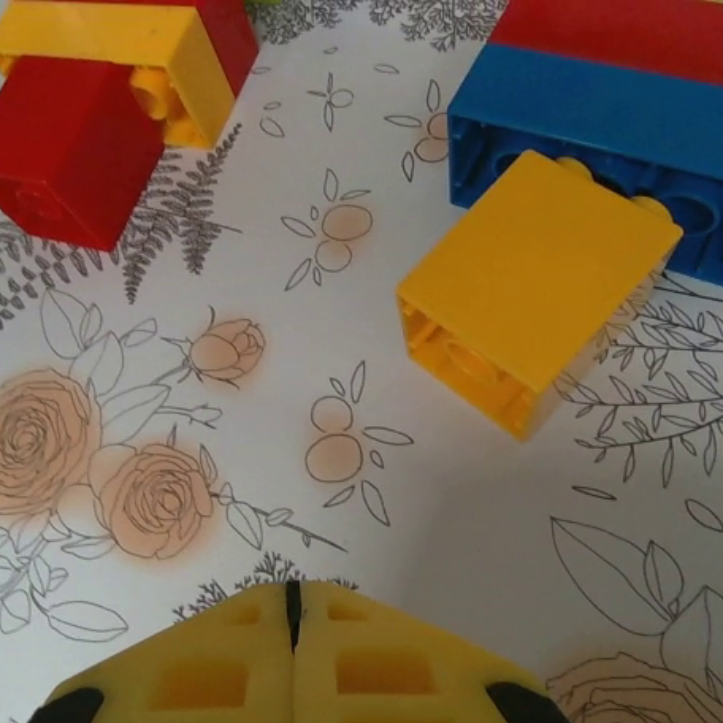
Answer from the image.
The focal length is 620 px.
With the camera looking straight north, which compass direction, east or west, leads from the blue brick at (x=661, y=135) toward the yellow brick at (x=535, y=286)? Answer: west
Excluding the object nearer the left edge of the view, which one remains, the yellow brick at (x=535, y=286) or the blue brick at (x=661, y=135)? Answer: the blue brick
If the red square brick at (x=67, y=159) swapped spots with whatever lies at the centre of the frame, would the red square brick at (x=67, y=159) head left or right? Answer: right
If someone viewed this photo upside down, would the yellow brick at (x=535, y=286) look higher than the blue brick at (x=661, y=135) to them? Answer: yes
